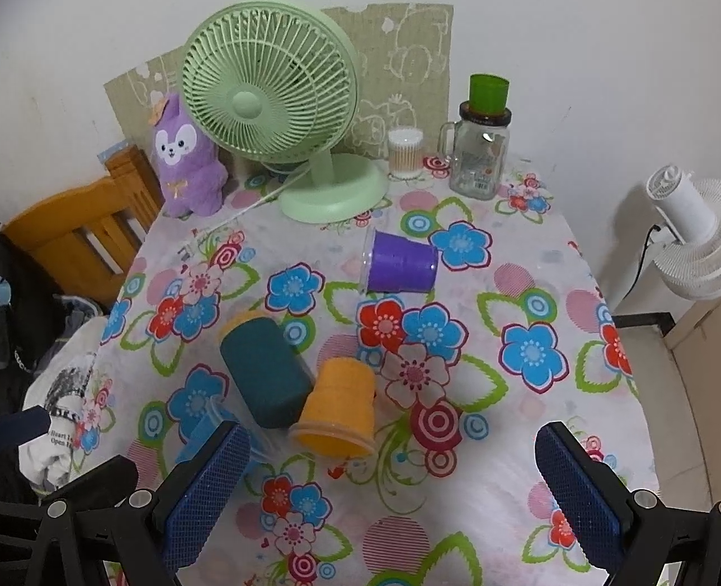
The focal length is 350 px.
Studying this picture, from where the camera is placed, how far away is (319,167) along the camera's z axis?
1.615ft

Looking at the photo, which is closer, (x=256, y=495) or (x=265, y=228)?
(x=256, y=495)

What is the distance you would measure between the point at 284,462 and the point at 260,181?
0.485 metres

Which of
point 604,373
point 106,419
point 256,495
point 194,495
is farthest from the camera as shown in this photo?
point 106,419

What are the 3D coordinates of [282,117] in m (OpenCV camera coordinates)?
(-0.085, -0.185, 0.322)

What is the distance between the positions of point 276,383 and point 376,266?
0.154m

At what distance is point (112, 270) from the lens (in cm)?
78.6

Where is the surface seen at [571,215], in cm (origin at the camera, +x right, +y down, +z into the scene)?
(48.1, -19.2, 67.4)

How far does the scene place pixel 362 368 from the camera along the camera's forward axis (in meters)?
0.299

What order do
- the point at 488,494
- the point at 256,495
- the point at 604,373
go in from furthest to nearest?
the point at 604,373 > the point at 256,495 > the point at 488,494

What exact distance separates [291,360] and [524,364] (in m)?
0.238

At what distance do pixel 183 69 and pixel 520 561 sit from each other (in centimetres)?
60.6

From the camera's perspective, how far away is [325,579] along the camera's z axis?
0.223 metres

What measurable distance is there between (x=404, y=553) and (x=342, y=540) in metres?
0.056

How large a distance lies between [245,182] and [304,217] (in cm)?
19.5

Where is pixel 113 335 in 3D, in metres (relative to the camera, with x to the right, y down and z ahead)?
(-0.377, 0.053, 0.421)

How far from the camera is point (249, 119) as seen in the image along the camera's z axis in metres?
0.326

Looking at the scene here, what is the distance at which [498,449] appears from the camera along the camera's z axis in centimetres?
27.8

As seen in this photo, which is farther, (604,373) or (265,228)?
(265,228)

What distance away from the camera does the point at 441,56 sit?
0.441 metres

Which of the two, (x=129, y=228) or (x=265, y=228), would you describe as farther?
(x=129, y=228)

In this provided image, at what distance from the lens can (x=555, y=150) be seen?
0.552m

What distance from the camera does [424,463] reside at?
0.280 m
